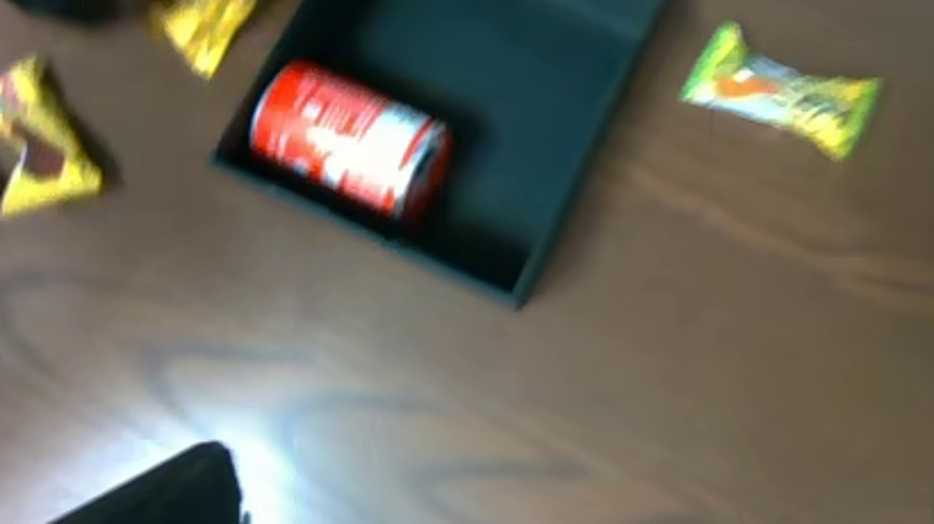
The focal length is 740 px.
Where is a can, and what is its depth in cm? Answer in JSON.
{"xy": [336, 131], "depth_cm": 43.8}
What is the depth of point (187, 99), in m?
0.51
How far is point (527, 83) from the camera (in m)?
0.52
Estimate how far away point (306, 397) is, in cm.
47.7
